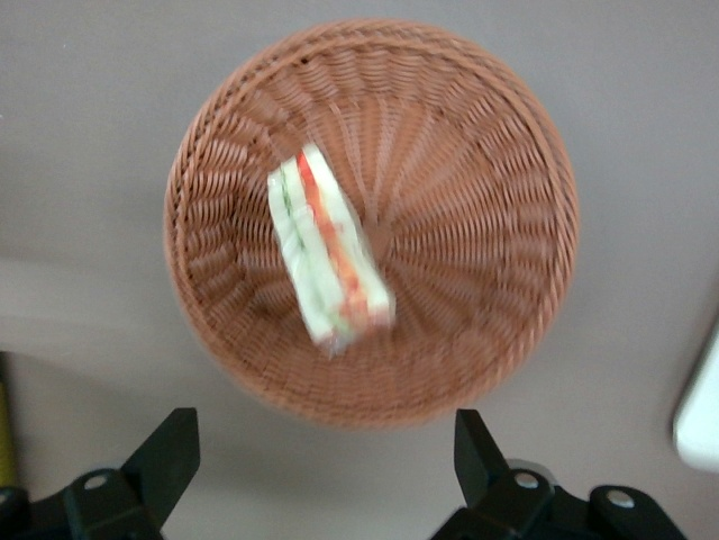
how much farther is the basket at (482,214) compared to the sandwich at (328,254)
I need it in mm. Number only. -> 77
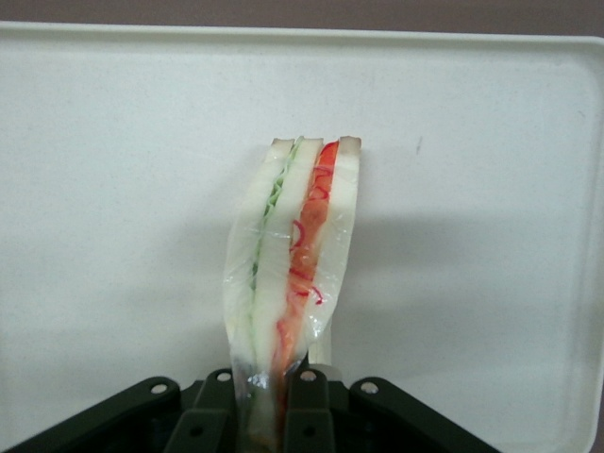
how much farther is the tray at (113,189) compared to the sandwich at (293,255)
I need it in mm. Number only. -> 60
